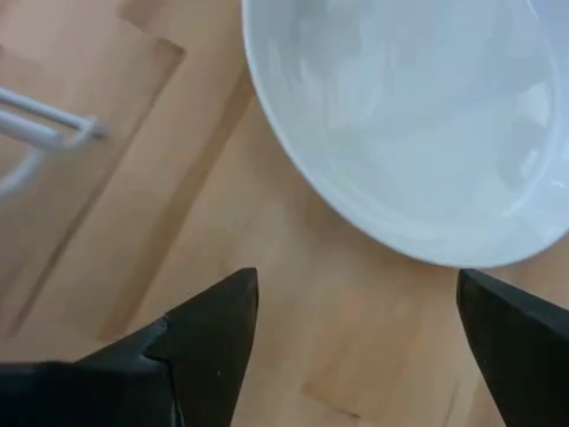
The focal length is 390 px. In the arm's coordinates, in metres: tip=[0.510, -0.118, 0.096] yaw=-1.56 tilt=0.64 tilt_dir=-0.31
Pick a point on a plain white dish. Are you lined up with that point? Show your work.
Plain white dish: at (438, 100)
Spot straight below the gripper: (303, 298)
Offset right in the picture ≈ 0.077 m
Offset up in the picture ≈ 0.117 m
Picture right, in the arm's axes = (cos(yaw), sin(yaw)) = (cos(-1.56), sin(-1.56)) = (0.011, -1.000)
Picture up, in the arm's axes = (-sin(yaw), cos(yaw)) = (1.000, 0.011)
Move = offset right · picture right + offset up · picture up = 0.077 · (0.011, -1.000) + 0.117 · (1.000, 0.011) = (0.118, -0.076) m
New position = tip + move = (0.510, -0.118) + (0.118, -0.076) = (0.628, -0.194) m
Distance to move = √(0.118² + (-0.076)²) = 0.140 m
Lined up (within 0.02 m)? 0.140 ≥ 0.02, so no
